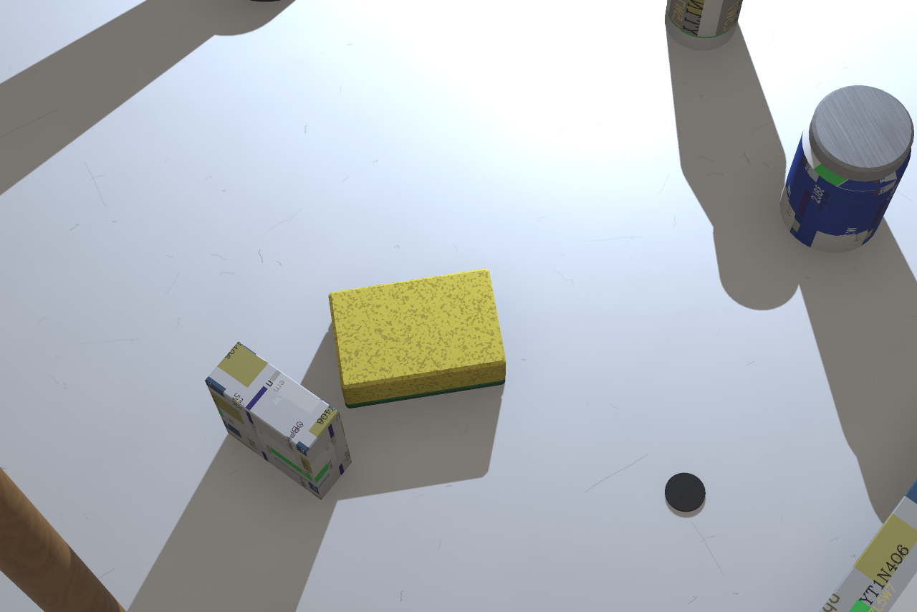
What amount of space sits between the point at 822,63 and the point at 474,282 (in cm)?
30.1

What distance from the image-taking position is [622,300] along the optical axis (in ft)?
3.296

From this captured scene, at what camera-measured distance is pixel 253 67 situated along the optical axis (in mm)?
1085

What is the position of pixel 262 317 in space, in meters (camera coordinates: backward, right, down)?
(-1.005, -0.125, 0.007)

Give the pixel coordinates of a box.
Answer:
(280, 420)

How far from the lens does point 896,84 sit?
106.8 centimetres

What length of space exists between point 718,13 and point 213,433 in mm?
430

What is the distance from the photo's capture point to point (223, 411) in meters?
0.930

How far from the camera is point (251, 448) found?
962 millimetres

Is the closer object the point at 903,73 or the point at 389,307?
the point at 389,307

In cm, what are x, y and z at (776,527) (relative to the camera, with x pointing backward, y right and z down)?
(-94.0, 19.0, 13.2)

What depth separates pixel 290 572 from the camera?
3.067 ft

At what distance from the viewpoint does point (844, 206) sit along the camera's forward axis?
95.4 centimetres

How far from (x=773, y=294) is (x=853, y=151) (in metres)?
0.120

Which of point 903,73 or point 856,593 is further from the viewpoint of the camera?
point 903,73

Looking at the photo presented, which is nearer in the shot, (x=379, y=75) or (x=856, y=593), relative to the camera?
(x=856, y=593)

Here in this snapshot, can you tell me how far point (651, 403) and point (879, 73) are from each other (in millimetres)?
292

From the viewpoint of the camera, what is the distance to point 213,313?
1007 mm

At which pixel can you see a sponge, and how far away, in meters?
[417,338], 0.958 meters
